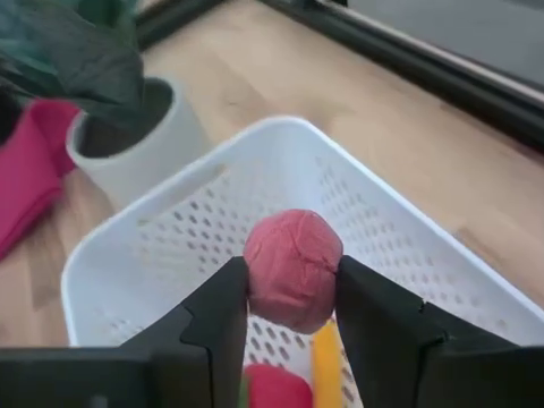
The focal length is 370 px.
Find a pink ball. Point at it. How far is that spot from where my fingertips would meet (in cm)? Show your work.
Where the fingertips would meet: at (290, 268), depth ~ 10.9 cm
Pink ball: at (292, 248), depth ~ 9.7 cm
Forward = object depth - fingertip depth = 9.7 - 10.9 = -1.2 cm
Right of the fingertips ~ -0.1 cm
Down from the fingertips ~ -0.7 cm
Distance = sqrt(forward**2 + right**2 + down**2) = sqrt((-1.2)**2 + (-0.1)**2 + (-0.7)**2) = 1.4 cm
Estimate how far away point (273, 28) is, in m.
0.425
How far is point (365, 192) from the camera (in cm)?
17.3
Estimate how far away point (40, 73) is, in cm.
20.7
